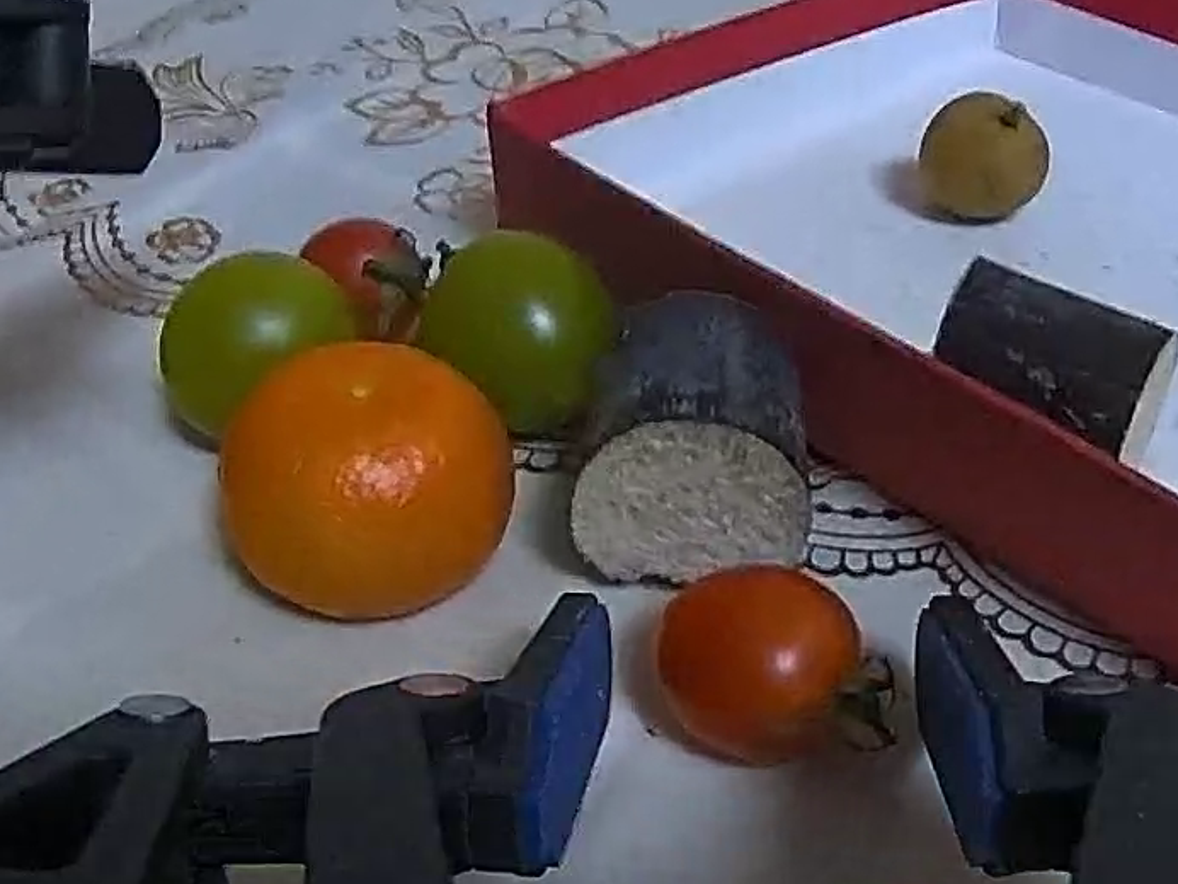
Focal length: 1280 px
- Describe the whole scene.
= Several round fruits or vegetables in red, green and orange sit on a pale patterned cloth beside a dark-skinned cylindrical piece with a pale cut face. A red box with a white interior holds a small yellowish-brown round fruit and another dark cylindrical piece. Black gripper fingers with blue pads are at the bottom, on either side of a red tomato.
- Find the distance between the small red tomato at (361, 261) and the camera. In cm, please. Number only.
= 22.6
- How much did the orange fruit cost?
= Can't tell from the photo.
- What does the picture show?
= A robot gripper reaches toward a red tomato on a patterned tablecloth, with other round fruits, a dark cut cylinder and a red box nearby.
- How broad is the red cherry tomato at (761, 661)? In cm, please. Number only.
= 2.8
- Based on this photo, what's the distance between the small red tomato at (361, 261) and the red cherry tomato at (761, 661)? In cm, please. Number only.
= 11.6
